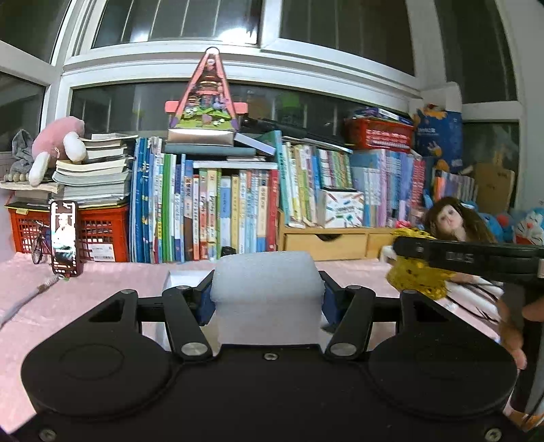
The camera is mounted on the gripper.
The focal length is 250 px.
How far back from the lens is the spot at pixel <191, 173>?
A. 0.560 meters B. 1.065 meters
A
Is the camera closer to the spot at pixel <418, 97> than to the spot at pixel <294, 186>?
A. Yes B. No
B
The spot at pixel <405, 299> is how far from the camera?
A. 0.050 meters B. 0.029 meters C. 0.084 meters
C
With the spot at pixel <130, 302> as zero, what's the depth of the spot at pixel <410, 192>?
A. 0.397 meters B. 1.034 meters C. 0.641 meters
C
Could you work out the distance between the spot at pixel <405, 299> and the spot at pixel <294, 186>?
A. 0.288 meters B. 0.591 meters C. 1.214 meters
B
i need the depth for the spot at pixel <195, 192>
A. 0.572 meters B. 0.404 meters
A
